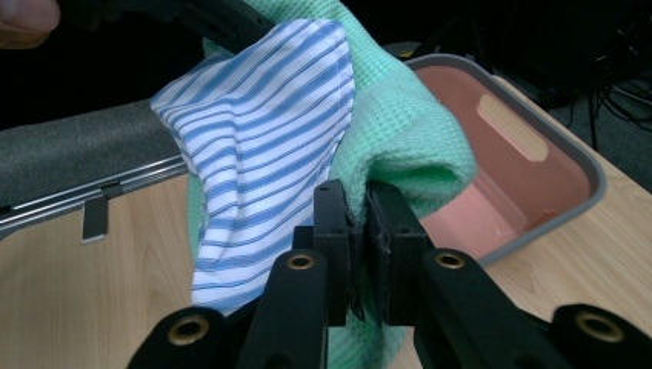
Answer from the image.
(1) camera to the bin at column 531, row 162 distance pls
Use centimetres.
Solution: 29.7 cm.
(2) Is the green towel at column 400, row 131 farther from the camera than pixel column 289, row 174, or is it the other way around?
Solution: Pixel column 289, row 174.
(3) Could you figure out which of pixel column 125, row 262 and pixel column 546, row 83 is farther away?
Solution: Pixel column 546, row 83.
